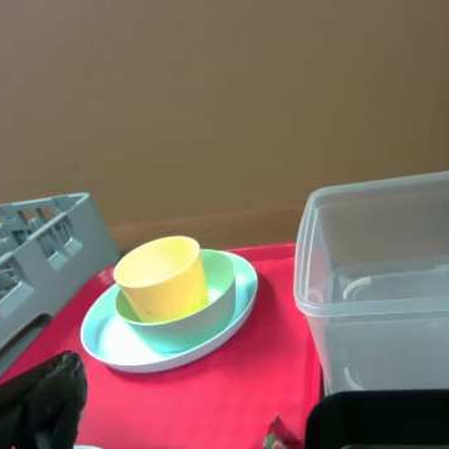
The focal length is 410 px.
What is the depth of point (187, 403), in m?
0.319
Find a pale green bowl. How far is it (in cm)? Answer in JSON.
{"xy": [173, 336], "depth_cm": 34.5}
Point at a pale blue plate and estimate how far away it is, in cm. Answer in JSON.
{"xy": [112, 343], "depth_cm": 39.8}
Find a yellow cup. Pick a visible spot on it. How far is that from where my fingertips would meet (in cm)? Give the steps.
Where the fingertips would meet: at (278, 371), depth: about 9.5 cm
Yellow cup: at (160, 276), depth: about 34.9 cm
Ahead = object depth - fingertip depth = 34.9 - 9.5 = 25.4 cm
Right of the fingertips: about -10.3 cm
Down from the fingertips: about 1.1 cm
Total distance = sqrt(ahead^2 + right^2 + down^2) = sqrt(25.4^2 + (-10.3)^2 + 1.1^2) = 27.4 cm
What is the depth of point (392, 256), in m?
0.416
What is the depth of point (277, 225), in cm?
58.2
